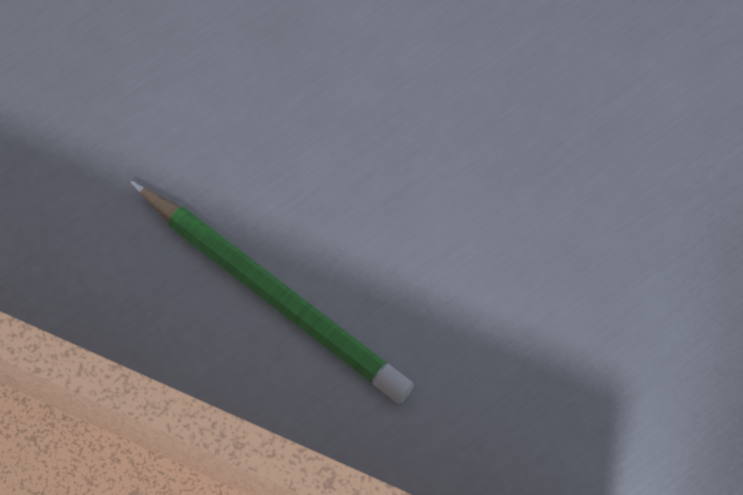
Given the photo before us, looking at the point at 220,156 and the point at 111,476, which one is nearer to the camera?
the point at 111,476

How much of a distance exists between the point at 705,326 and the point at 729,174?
0.064 m

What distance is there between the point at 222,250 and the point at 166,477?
90mm

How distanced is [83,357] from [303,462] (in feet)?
0.246

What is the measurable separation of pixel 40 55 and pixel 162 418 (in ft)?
0.726

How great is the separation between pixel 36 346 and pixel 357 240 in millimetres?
168

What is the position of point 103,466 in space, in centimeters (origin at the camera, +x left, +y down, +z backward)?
(10.2, 8.3, -55.1)

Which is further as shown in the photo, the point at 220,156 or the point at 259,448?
the point at 220,156

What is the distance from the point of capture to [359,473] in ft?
1.420

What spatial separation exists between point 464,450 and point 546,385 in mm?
40

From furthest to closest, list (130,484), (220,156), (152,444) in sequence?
(220,156), (130,484), (152,444)

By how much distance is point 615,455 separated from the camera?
1.814 feet

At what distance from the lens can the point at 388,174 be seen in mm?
584

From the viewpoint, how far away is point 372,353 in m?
0.559

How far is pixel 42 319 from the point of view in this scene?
57.0 cm

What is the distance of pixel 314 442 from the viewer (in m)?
0.556

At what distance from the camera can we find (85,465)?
55.1 centimetres

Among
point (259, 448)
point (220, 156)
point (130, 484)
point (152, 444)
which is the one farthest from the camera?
point (220, 156)

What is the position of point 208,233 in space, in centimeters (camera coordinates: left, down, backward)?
(6.4, -0.5, -56.9)

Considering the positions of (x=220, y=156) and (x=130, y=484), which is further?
(x=220, y=156)

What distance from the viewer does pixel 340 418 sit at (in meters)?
0.558

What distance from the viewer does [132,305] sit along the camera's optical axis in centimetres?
57.1

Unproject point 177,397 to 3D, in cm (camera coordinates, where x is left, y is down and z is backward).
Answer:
(5.9, 4.6, -44.0)
